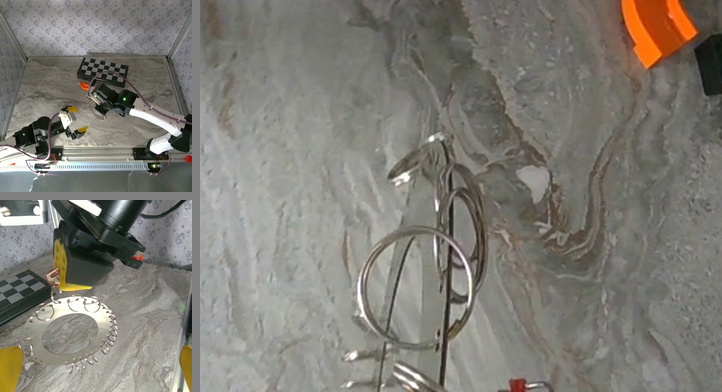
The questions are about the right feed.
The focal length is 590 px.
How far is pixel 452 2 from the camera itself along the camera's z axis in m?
0.352

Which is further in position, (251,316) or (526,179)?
(526,179)

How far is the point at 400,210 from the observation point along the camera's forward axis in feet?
1.050

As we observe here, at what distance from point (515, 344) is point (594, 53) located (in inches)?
7.12

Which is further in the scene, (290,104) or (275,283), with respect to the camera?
(290,104)

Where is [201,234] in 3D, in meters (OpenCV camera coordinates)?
(-0.130, 0.020, 0.301)

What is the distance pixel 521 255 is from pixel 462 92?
0.324 feet

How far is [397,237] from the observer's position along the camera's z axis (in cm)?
31.2

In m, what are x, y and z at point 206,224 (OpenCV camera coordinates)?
(-0.127, 0.015, 0.303)

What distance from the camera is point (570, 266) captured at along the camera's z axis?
1.075 ft

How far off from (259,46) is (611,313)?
24.2 cm

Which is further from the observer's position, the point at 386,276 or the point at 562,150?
the point at 562,150

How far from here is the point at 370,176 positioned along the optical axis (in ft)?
1.055

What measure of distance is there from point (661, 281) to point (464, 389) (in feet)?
0.429

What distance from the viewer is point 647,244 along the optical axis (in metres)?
0.338

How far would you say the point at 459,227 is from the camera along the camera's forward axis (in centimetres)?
32.4

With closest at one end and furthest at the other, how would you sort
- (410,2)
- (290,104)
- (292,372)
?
(292,372) < (290,104) < (410,2)

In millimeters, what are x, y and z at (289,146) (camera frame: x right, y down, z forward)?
(-90, -25, 319)

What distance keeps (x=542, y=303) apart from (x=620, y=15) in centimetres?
18.6

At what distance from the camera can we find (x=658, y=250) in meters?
0.338

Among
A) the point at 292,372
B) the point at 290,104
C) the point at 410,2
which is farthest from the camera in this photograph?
the point at 410,2

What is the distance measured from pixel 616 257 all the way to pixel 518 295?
63 mm

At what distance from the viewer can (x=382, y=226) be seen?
316 mm
